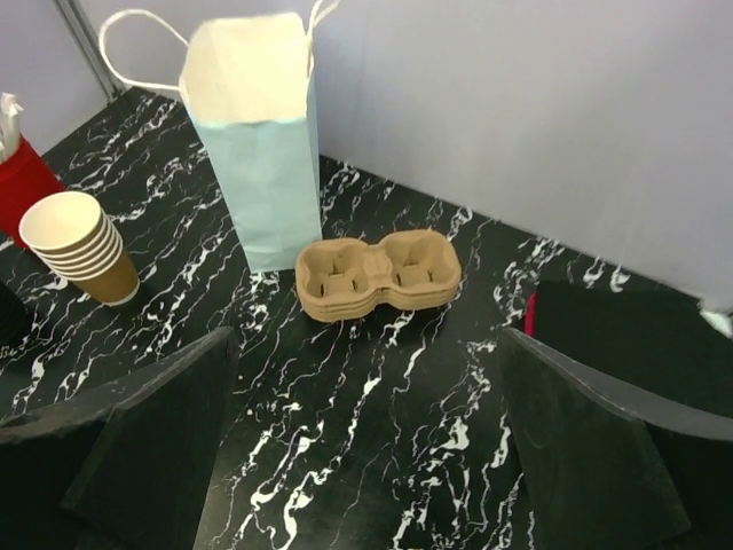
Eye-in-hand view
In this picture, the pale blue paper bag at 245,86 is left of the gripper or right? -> left
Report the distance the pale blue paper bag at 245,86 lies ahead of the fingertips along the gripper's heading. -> 0.395 meters
